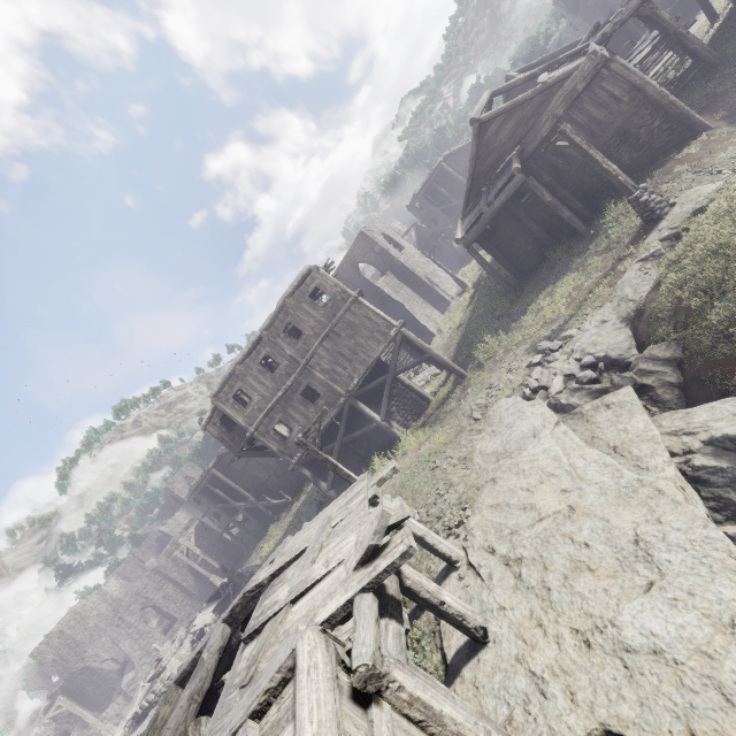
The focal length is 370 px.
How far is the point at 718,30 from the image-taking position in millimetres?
21609

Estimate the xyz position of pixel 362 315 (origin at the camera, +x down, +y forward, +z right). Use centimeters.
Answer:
(-279, 1966, -28)

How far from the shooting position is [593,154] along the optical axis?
1312cm

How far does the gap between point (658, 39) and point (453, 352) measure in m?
21.3

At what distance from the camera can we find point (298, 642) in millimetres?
3998

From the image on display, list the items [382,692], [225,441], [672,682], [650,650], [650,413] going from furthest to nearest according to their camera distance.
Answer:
[225,441]
[650,413]
[650,650]
[672,682]
[382,692]

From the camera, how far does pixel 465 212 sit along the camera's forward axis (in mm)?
22234

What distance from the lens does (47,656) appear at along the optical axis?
4794cm

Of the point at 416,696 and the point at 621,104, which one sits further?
the point at 621,104

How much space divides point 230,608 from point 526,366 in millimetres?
12359

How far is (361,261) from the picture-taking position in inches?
1458

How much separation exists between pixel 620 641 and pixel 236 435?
67.1 feet

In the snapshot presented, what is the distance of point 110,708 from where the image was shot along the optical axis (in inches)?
1383

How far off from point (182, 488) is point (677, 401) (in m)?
75.0

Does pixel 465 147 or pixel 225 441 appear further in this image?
pixel 465 147

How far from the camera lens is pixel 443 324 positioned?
32.7m

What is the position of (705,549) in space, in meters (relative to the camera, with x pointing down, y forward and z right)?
(2.42, 4.92, 4.51)

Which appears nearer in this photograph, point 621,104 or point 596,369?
point 596,369

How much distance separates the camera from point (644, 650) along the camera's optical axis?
15.1 feet

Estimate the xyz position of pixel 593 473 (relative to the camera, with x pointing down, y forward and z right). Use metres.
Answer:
(2.21, 7.73, 4.75)

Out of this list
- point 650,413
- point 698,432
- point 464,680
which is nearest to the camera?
point 464,680

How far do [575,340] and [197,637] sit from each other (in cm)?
2660

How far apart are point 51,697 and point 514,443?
5910cm
